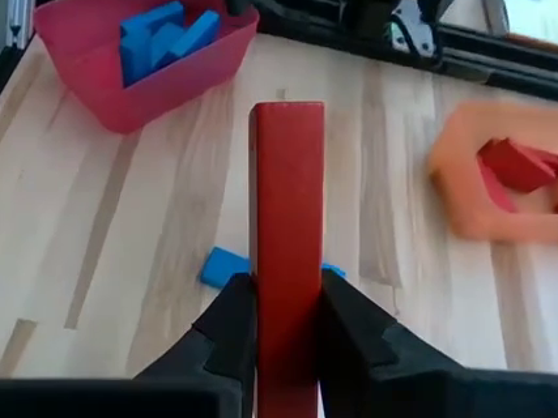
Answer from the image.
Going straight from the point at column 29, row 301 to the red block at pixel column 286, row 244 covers 29.1 cm.
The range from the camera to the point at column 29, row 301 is 30.0 cm.
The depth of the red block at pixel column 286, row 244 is 9.0 cm.
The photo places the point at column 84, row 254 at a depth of 32.9 cm.
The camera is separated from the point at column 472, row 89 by 55.0 cm.
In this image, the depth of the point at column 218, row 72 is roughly 43.2 cm.
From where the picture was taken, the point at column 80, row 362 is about 29.0 cm away.
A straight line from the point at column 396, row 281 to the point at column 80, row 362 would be 27.2 cm long.
